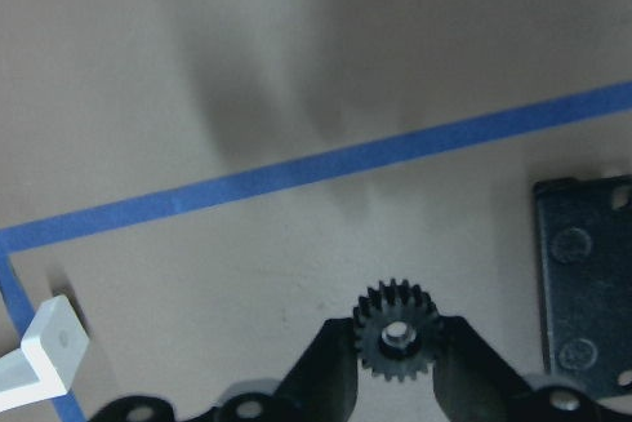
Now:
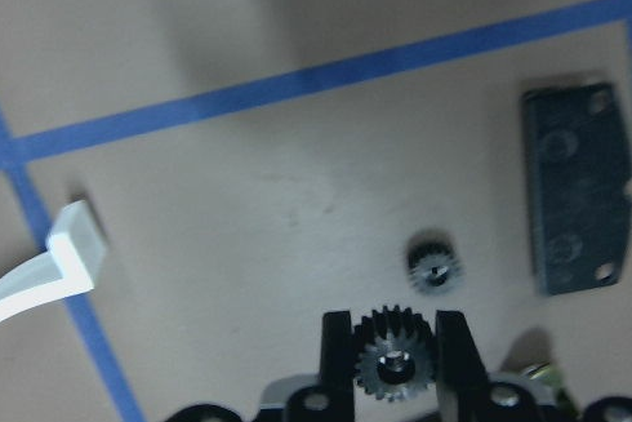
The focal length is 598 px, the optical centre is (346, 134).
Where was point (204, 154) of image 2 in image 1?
[188, 247]
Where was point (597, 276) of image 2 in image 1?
[619, 383]
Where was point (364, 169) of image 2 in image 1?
[360, 264]
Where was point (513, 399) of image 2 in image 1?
on the gripper
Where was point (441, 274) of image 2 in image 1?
hidden
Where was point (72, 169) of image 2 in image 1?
[53, 262]
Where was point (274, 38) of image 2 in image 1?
[259, 128]
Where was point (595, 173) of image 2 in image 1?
[616, 274]
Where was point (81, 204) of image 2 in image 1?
[62, 299]
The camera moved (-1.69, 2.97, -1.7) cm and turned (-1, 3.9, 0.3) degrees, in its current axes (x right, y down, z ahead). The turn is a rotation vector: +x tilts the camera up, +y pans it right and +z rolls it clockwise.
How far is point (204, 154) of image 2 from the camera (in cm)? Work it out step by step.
Same point in image 1: (188, 247)
Lens distortion: small
With the camera's turn undone = (188, 247) rotated by (1, -3.9, -0.3) degrees = (145, 239)
Disparity in y = 239 − 154 = 85 px
Pixels from centre = 239 − 134 = 105 px
Depth = (focal length × move down − pixels from centre × move ahead) ÷ disparity = (598 × 2.97 − 105 × (-1.7)) ÷ 85 = (1776.06 − (-178.5)) ÷ 85 = 1954.56 ÷ 85 = 23.0 cm
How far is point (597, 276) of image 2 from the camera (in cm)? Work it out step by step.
Same point in image 1: (619, 383)
Lens distortion: small
With the camera's turn undone = (619, 383) rotated by (1, -3.9, -0.3) degrees = (571, 363)
Disparity in y = 363 − 276 = 87 px
Pixels from centre = 363 − 134 = 229 px
Depth = (focal length × move down − pixels from centre × move ahead) ÷ disparity = (598 × 2.97 − 229 × (-1.7)) ÷ 87 = (1776.06 − (-389.3)) ÷ 87 = 2165.36 ÷ 87 = 24.9 cm
